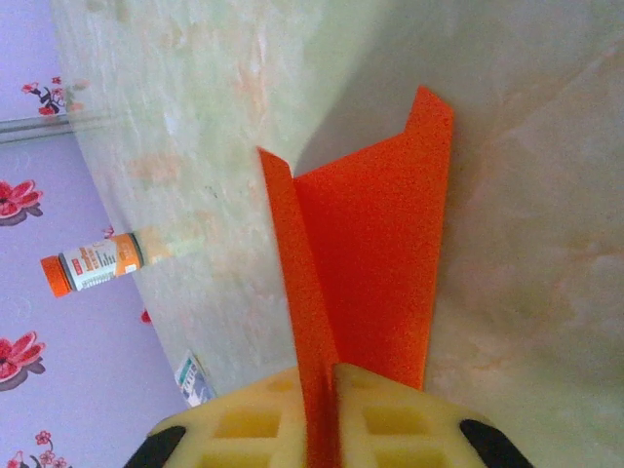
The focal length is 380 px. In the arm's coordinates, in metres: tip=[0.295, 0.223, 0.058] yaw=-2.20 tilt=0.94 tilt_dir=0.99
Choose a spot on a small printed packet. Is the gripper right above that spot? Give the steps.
Small printed packet: at (191, 379)
Spot straight below the gripper: (436, 312)
Error right in the image: about -0.298 m
Error up in the image: about -0.277 m
Image right, in the arm's axes = (cos(yaw), sin(yaw)) = (cos(-2.20), sin(-2.20)) = (-0.589, -0.808)
Image up, in the arm's axes = (-sin(yaw), cos(yaw)) = (0.808, -0.589)
Move = error right * image right + error up * image up = -0.298 * (-0.589, -0.808) + (-0.277) * (0.808, -0.589) = (-0.048, 0.404) m
Goal = tip + move = (0.295, 0.223) + (-0.048, 0.404) = (0.247, 0.627) m
Length of the move = sqrt((-0.048)^2 + 0.404^2) = 0.407 m
Lined up (within 0.02 m)? 0.407 >= 0.02, so no
